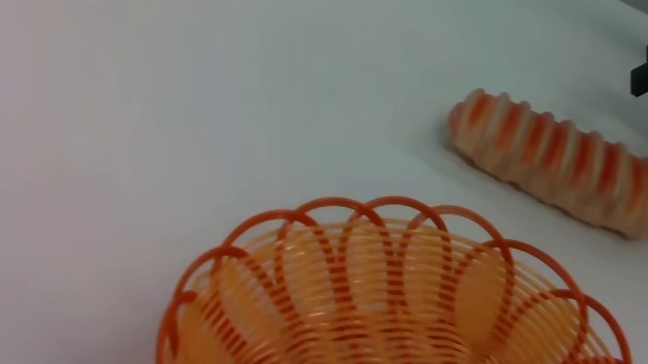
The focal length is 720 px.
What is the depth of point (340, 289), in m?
0.32
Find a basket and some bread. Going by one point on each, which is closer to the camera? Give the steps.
Basket: at (394, 299), depth: about 32.5 cm
Bread: at (560, 161), depth: about 43.3 cm
Compare the depths: 32.5 < 43.3
Closer: basket
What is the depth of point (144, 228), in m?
0.34
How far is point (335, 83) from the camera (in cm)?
49.0
